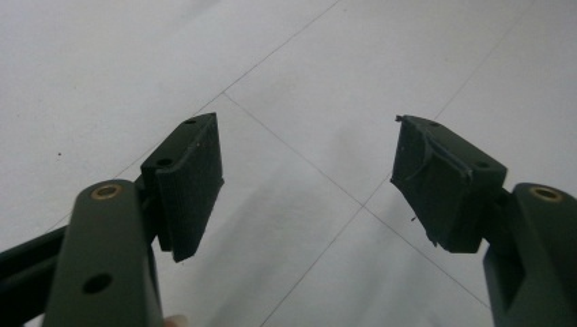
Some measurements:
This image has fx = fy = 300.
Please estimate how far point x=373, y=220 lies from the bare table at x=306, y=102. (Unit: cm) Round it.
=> 7 cm
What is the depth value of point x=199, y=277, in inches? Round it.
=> 5 in
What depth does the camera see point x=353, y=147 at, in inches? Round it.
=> 6 in
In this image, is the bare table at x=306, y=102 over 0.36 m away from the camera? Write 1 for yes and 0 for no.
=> 0
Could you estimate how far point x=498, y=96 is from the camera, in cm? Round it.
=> 15 cm
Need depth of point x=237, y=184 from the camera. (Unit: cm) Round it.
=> 13 cm
